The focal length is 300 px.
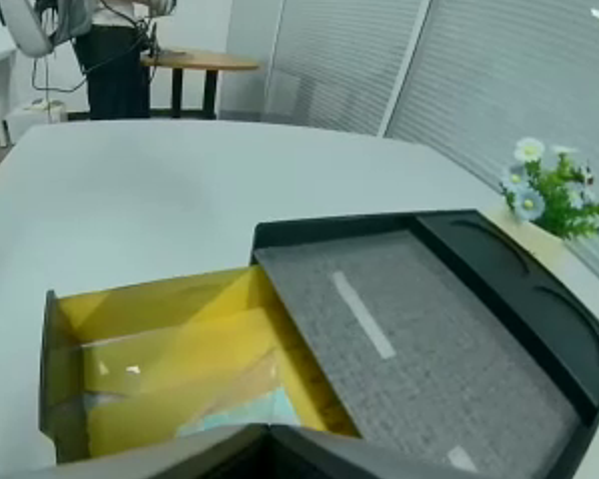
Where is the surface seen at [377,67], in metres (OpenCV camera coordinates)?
(0.299, -0.651, 1.074)

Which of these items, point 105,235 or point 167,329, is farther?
point 105,235

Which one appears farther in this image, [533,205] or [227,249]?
[533,205]

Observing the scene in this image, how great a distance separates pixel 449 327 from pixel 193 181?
321 millimetres

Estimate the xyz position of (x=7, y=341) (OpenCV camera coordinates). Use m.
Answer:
(-0.197, 0.064, 0.143)

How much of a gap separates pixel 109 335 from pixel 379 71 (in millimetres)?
1211

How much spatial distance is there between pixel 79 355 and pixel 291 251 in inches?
5.94

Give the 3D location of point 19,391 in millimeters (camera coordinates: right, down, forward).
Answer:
(-168, 88, 123)

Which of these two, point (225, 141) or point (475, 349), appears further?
point (225, 141)

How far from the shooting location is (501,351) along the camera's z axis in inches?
6.52

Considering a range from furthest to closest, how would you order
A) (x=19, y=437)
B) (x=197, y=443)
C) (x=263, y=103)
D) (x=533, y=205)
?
(x=263, y=103) > (x=533, y=205) > (x=19, y=437) > (x=197, y=443)

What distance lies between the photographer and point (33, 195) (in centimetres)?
27.0

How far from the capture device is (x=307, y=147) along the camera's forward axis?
0.564 meters

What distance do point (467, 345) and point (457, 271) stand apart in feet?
0.229

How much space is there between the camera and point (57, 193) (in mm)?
282

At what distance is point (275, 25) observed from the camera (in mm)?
1718

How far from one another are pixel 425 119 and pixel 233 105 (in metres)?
2.007

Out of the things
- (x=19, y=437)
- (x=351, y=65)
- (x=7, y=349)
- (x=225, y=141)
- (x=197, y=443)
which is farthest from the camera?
(x=351, y=65)

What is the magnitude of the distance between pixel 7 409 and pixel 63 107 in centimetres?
284.3

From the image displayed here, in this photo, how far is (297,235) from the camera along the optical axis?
19.9cm

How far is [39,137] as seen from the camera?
38.9 cm

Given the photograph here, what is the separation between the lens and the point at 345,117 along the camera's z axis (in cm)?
127.8

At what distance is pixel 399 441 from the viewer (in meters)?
0.108
